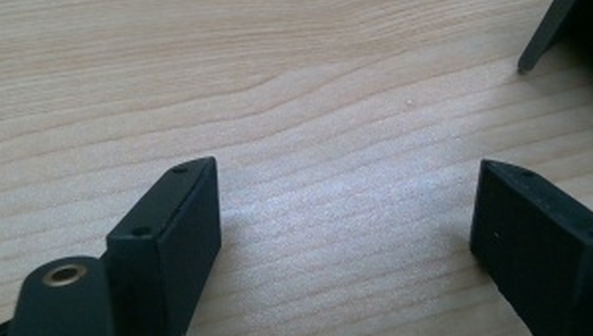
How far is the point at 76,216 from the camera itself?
11.3 centimetres

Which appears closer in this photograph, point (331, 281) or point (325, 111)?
point (331, 281)

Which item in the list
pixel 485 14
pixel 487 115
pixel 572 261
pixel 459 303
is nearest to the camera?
pixel 572 261

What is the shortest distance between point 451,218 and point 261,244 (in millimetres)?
50

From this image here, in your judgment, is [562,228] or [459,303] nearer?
[562,228]

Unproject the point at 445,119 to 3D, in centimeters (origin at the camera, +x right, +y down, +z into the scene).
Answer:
(4.5, -1.4, 12.7)

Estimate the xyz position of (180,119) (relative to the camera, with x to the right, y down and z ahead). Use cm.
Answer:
(-3.4, -1.4, 12.7)

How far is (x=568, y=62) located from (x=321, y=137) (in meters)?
0.086

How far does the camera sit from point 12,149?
4.83 inches

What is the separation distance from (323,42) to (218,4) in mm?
40

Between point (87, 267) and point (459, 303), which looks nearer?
point (87, 267)

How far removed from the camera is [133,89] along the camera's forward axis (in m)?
0.133

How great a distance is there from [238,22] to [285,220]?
0.241ft

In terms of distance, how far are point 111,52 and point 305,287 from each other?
0.098m

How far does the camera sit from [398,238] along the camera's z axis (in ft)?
0.360

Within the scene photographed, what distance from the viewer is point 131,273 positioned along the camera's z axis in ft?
0.220

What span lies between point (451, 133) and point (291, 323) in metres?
0.070

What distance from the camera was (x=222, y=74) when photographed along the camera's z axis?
0.135 meters

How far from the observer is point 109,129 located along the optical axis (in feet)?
0.413

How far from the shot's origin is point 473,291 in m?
0.103

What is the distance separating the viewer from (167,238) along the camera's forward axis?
0.223ft

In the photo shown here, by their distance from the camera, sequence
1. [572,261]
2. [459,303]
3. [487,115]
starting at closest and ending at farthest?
[572,261] < [459,303] < [487,115]

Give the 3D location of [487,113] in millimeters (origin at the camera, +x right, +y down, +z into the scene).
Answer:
(58, -16, 128)
